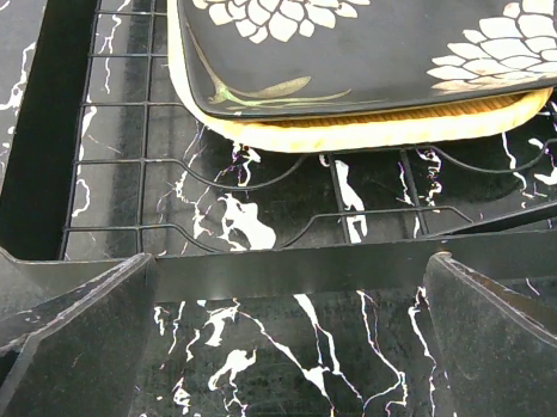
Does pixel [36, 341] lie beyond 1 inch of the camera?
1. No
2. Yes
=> 2. Yes
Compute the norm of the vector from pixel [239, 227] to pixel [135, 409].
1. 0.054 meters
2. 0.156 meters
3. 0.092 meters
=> 3. 0.092 meters
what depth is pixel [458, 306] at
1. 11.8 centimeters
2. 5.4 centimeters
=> 1. 11.8 centimeters
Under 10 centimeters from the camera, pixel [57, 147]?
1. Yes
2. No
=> 2. No
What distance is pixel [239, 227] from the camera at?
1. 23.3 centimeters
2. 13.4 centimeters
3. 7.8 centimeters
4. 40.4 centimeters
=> 1. 23.3 centimeters
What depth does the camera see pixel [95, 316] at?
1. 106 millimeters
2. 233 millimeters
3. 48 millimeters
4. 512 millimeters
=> 1. 106 millimeters
